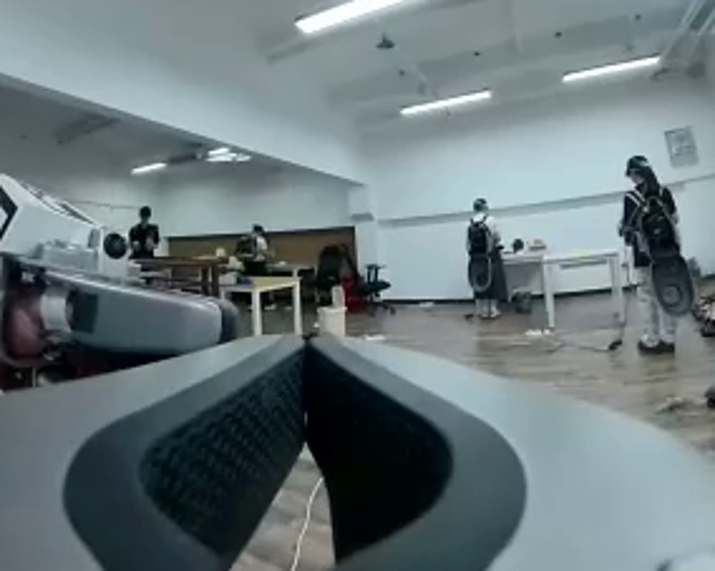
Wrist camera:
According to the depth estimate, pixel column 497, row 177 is 5.6 m from the camera.
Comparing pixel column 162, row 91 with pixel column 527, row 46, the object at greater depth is pixel column 527, row 46.
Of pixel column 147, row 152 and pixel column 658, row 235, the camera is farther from pixel column 147, row 152.
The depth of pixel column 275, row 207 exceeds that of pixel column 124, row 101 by 3.6 m.
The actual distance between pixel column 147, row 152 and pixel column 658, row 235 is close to 7.0 m.
